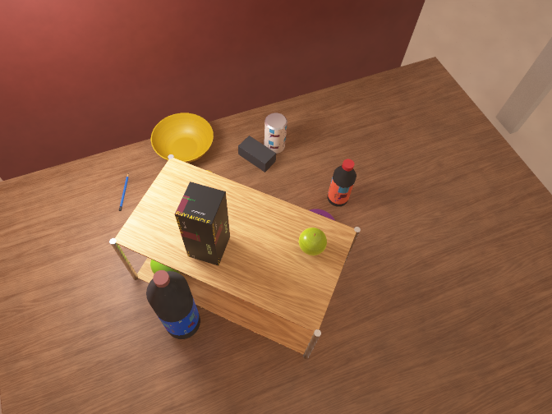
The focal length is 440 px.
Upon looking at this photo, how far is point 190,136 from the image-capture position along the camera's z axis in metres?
1.399

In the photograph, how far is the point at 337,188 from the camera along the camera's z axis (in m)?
1.225

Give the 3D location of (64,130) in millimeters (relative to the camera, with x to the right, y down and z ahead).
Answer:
(-702, -255, 1436)

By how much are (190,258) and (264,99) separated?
0.930 m

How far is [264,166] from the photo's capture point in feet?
4.346

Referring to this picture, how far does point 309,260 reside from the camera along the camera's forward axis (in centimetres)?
96.7

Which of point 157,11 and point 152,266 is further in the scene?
point 157,11

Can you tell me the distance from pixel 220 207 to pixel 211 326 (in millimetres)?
423

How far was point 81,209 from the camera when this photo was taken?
4.124 feet

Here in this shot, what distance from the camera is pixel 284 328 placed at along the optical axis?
3.639 feet

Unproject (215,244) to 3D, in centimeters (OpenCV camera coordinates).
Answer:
(-11.9, 7.3, 86.0)

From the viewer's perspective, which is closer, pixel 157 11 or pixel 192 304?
pixel 192 304

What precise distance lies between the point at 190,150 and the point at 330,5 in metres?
0.662

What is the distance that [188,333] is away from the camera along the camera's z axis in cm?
106.4

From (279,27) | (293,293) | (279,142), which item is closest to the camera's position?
(293,293)

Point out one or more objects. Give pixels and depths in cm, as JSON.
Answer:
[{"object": "bottle", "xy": [173, 304], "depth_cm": 88.2}, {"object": "block", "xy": [257, 154], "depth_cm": 132.8}, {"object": "box", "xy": [204, 223], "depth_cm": 78.7}, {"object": "bowl", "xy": [182, 137], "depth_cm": 139.8}]

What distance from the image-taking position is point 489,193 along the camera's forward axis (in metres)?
1.347

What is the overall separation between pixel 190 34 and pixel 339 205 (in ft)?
2.248
